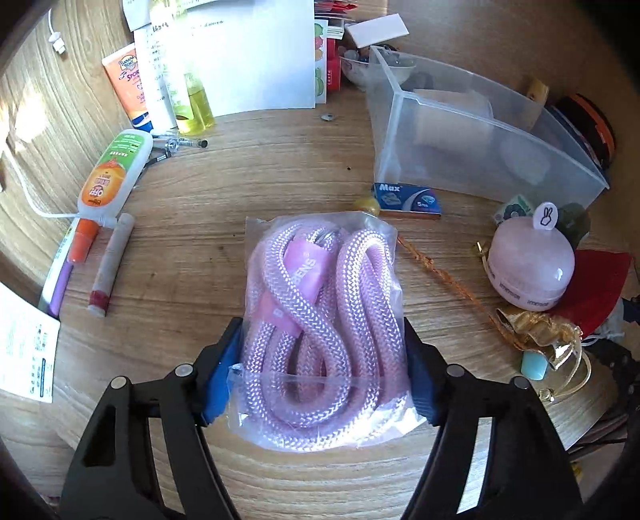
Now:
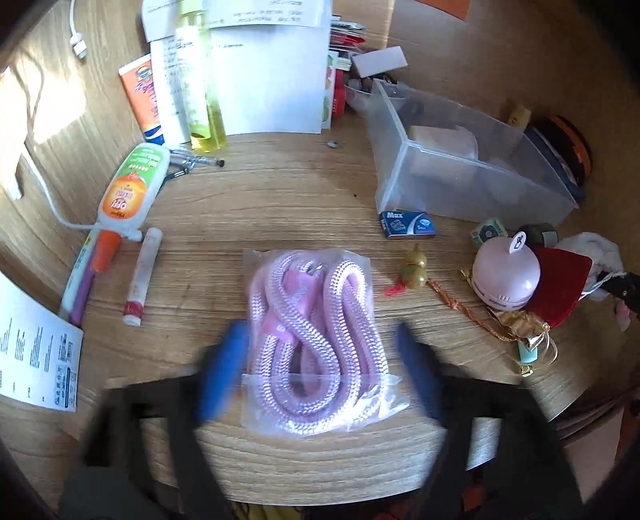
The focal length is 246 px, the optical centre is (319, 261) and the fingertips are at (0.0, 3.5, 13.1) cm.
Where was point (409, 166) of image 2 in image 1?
[406, 125]
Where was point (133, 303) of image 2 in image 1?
[96, 293]
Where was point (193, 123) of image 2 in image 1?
[176, 105]
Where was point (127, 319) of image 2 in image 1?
[90, 309]
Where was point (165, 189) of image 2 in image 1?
[146, 174]
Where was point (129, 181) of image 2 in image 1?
[108, 168]
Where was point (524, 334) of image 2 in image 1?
[547, 342]
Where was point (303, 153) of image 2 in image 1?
[294, 127]
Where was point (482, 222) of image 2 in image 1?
[501, 201]
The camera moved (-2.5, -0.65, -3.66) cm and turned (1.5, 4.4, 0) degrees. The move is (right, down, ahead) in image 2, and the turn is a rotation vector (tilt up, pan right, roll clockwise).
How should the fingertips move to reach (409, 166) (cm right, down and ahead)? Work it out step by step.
Same point in image 1: (406, 125)
Lens distortion: too large to triangulate
Depth by eye ≈ 16.5 cm
Right of the camera ≈ 6.7 cm
Down from the camera ≈ -7.1 cm
Offset = (right, down, depth) − fingertips = (6.7, -7.1, 16.5) − (0.0, 3.5, 13.1) = (6.7, -10.6, 3.4) cm
Would the fingertips close on that exact spot? no
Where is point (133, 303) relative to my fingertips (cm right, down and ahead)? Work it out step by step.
Same point in image 1: (96, 293)
Lens distortion: too large to triangulate
Depth by eye ≈ 14.1 cm
Right of the camera ≈ -13.8 cm
Down from the camera ≈ 3.1 cm
Offset = (right, down, depth) − fingertips = (-13.8, 3.1, 14.1) − (0.0, 3.5, 13.1) = (-13.8, -0.4, 1.0) cm
Would the fingertips close on that exact spot? no
